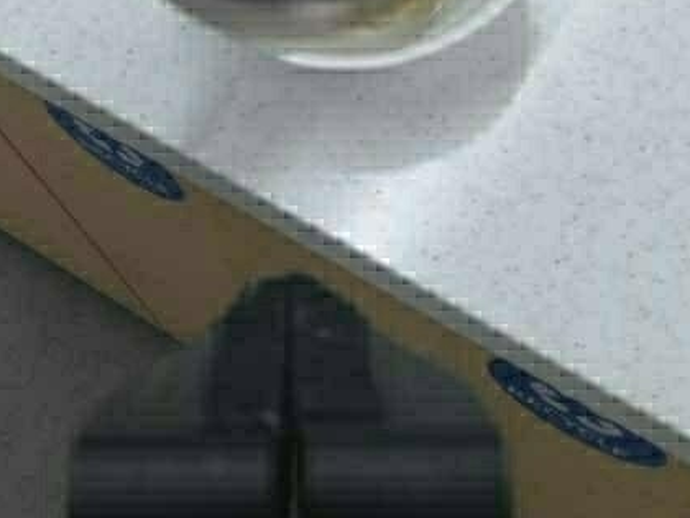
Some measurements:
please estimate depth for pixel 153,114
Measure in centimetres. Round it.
~44 centimetres

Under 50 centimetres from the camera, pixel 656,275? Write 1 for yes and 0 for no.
1

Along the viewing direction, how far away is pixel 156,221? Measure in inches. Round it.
~28 inches

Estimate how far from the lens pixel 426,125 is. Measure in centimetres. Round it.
~41 centimetres

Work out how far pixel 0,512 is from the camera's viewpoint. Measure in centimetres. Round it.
~127 centimetres

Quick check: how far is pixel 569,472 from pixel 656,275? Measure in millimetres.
~288 millimetres

